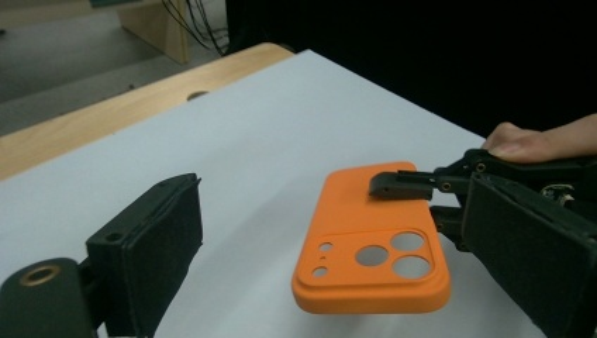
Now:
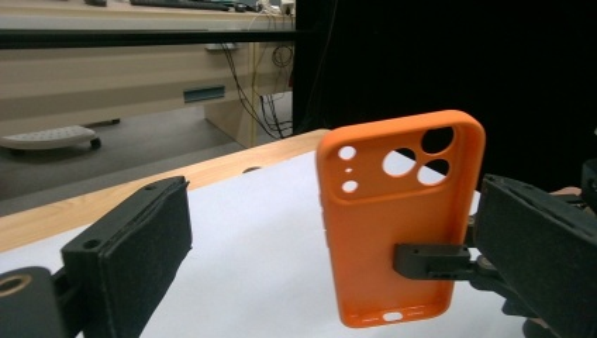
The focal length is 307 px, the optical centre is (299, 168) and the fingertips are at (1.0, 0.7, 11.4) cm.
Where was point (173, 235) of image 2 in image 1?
[187, 231]
